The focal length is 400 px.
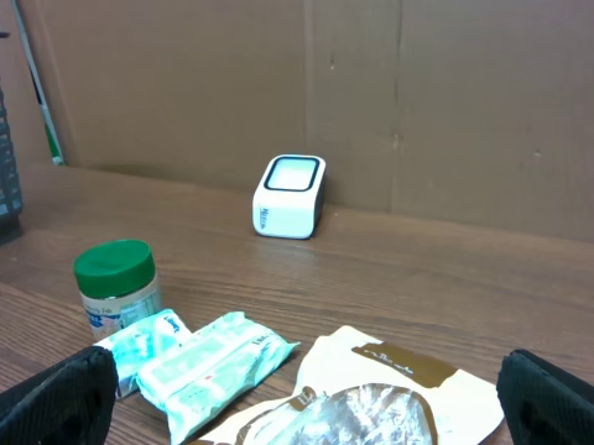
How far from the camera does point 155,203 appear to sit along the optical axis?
0.730m

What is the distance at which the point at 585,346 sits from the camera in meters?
0.358

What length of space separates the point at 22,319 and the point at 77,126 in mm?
619

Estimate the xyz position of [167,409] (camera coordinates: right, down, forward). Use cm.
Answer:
(-9.2, 13.4, 28.8)

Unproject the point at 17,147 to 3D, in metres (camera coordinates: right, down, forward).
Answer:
(-0.650, -0.175, 0.950)

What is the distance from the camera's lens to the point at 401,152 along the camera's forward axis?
0.606 metres

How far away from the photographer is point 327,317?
41.5 cm

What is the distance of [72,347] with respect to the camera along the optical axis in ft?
1.272

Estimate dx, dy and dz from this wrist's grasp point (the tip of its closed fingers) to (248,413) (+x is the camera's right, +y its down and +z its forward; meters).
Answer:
(-0.038, 0.104, 0.197)

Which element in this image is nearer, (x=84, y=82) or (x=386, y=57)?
(x=386, y=57)

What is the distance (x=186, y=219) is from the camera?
2.164 ft

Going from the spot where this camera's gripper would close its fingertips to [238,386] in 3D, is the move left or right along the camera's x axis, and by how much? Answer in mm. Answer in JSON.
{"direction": "left", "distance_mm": 49}

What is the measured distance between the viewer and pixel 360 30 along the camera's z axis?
56.4cm

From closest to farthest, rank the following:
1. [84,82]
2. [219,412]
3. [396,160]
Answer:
[219,412] < [396,160] < [84,82]

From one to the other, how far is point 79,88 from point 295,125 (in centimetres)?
51.8

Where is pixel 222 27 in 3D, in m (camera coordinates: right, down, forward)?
(-0.122, -0.320, 0.660)

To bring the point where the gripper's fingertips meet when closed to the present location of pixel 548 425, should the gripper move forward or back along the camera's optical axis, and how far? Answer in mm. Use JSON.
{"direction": "back", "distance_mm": 19}

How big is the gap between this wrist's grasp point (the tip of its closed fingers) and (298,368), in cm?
27.2

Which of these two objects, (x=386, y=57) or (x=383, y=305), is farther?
(x=386, y=57)

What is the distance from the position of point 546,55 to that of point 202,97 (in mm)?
542

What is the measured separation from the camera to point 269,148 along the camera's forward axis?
0.710 m

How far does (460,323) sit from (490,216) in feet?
0.818

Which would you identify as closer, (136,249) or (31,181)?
(136,249)

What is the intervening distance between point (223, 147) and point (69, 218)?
0.286 meters

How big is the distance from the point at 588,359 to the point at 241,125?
59.3 cm

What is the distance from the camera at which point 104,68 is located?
813 mm

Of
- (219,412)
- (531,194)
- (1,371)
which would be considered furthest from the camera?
(531,194)
